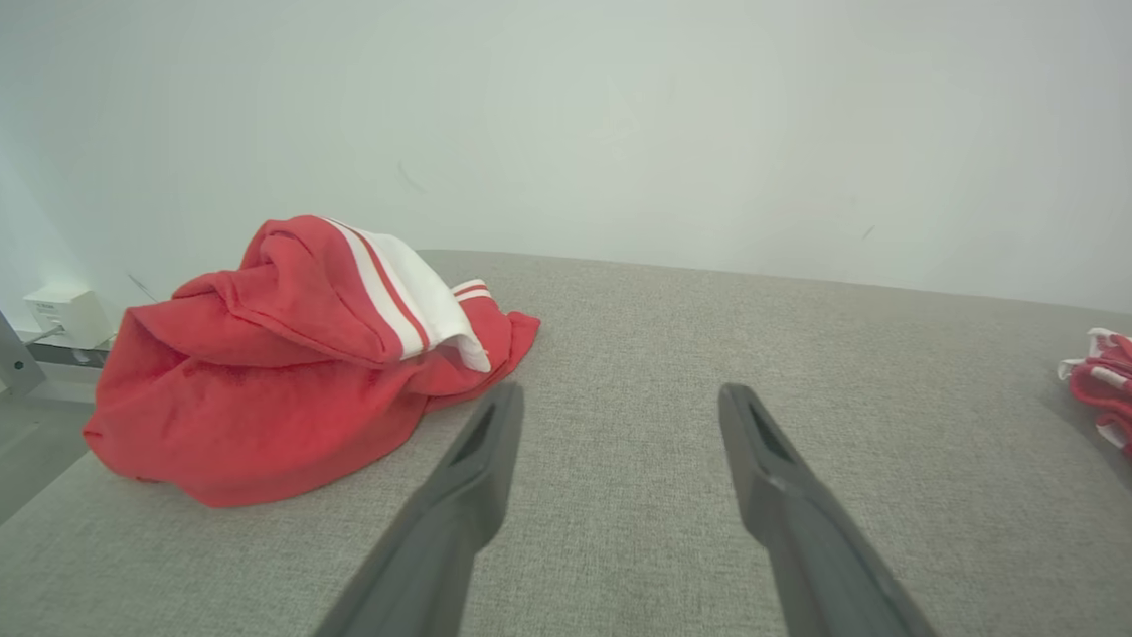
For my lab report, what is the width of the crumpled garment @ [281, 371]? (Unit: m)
0.099 metres
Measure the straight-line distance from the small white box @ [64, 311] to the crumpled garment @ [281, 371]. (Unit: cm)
89.5 centimetres
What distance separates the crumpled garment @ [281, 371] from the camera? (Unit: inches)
7.8 inches
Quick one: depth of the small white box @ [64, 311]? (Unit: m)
0.734 metres
